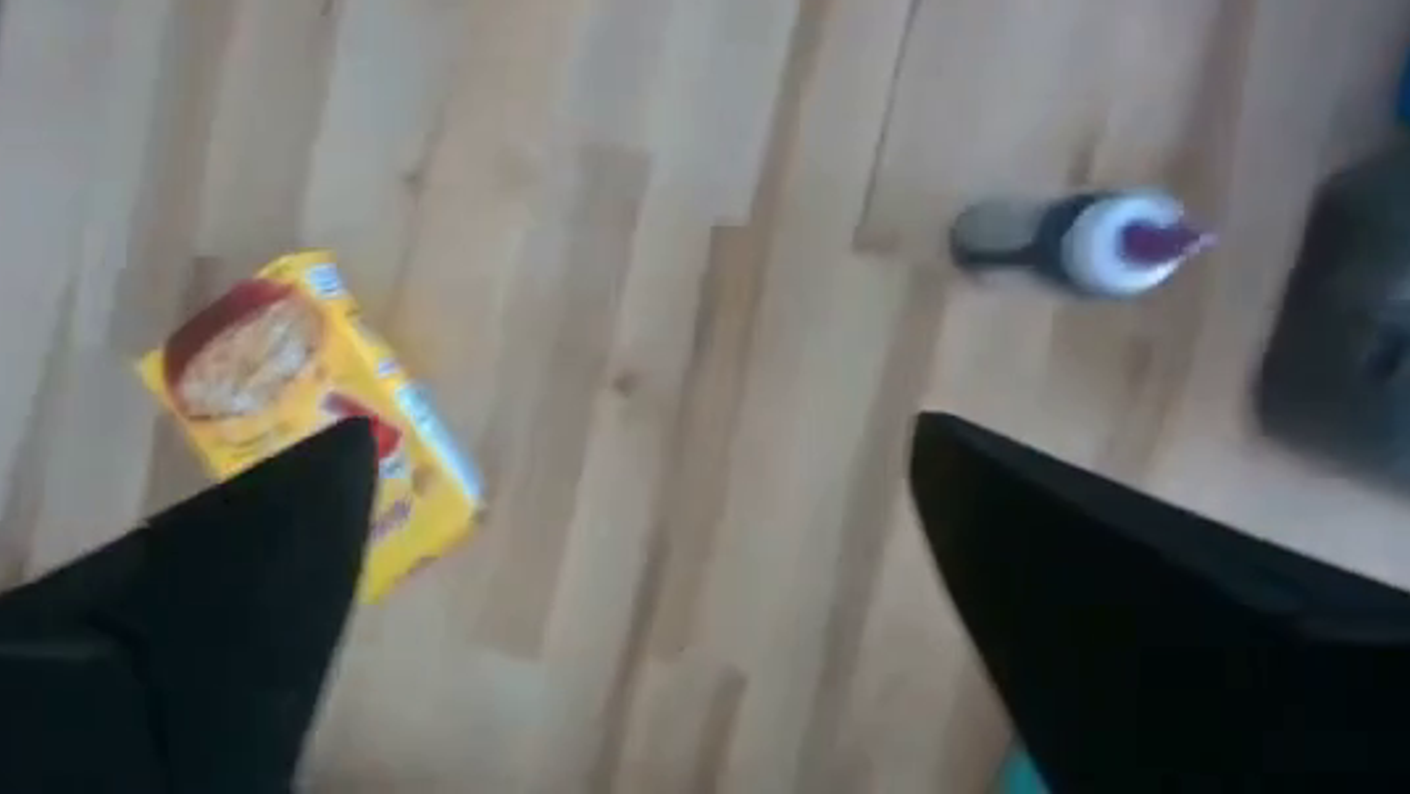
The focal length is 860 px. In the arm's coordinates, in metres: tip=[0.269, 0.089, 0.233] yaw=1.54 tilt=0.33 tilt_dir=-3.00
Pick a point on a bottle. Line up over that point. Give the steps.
Bottle: at (1077, 243)
Where the gripper would land: (645, 340)
Offset right in the picture: about 0.129 m
Offset up in the picture: about 0.036 m
Picture right, in the arm's axes = (cos(yaw), sin(yaw)) = (cos(1.54), sin(1.54)) = (0.031, 1.000)
Picture up, in the arm's axes = (-sin(yaw), cos(yaw)) = (-1.000, 0.031)
Move = offset right * picture right + offset up * picture up = 0.129 * (0.031, 1.000) + 0.036 * (-1.000, 0.031) = (-0.032, 0.130) m
Goal = tip + move = (0.269, 0.089) + (-0.032, 0.130) = (0.237, 0.219) m
Length of the move = sqrt((-0.032)^2 + 0.130^2) = 0.134 m
Lined up before moving (within 0.02 m)? 0.134 >= 0.02, so no
